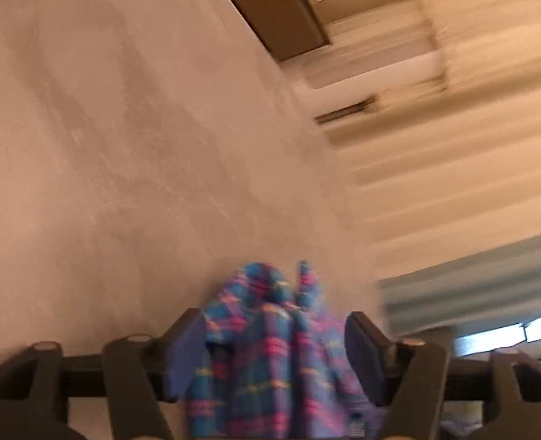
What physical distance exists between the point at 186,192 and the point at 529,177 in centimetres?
182.3

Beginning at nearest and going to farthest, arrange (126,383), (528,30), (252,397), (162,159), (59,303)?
(126,383) → (59,303) → (252,397) → (162,159) → (528,30)

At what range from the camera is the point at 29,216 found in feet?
0.364

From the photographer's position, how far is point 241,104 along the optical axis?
29.7cm

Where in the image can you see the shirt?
(273, 351)

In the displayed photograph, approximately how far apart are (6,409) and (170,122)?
0.531ft

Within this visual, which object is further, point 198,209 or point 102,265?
point 198,209

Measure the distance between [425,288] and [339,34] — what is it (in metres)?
1.154

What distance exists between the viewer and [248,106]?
0.310 m

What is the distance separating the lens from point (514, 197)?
161.5cm

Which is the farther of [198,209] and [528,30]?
[528,30]

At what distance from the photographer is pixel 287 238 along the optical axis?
1.014ft

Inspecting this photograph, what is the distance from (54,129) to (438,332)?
1752 mm

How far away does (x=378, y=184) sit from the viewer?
6.203ft

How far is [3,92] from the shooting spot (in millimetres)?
109

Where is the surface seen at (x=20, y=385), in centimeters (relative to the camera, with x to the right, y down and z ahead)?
(-5.4, 3.5, 7.6)

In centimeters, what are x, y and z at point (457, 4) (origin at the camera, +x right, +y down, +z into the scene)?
(79.2, -91.8, 154.4)

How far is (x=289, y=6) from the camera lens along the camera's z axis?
147.4cm

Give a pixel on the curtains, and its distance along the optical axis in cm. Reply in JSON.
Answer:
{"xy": [530, 156], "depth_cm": 162.3}
